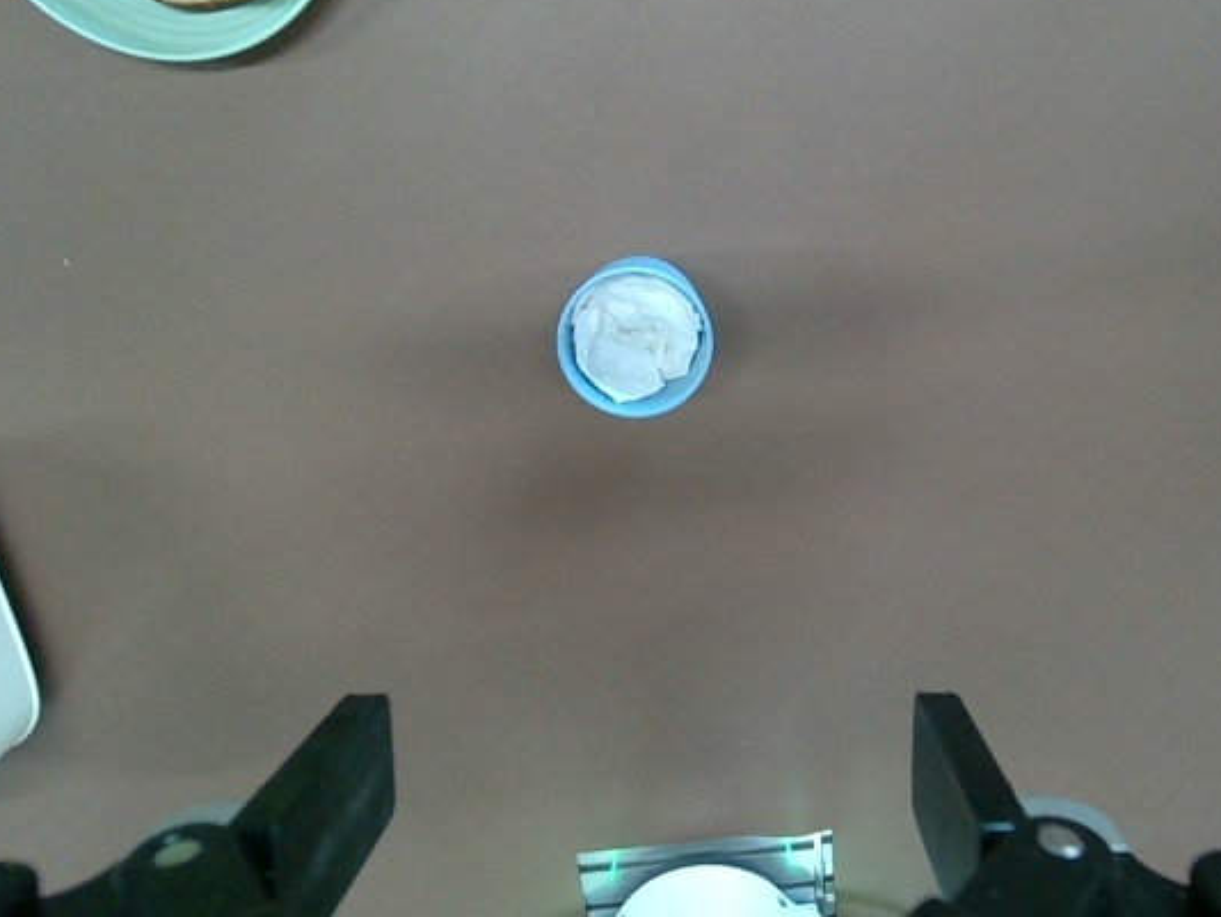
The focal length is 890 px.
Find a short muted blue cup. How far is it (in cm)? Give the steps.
Pixel: (682, 389)
Endpoints: (570, 383), (699, 297)
Size in pixels = √((699 - 570)² + (383 - 297)²) = 155 px
True size ≈ 8.2 cm
Depth = focal length · true size / size in pixels = 890 · 8.2 / 155 = 47.1 cm
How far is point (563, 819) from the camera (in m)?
0.661
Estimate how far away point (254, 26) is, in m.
0.481
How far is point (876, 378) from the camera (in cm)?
57.1
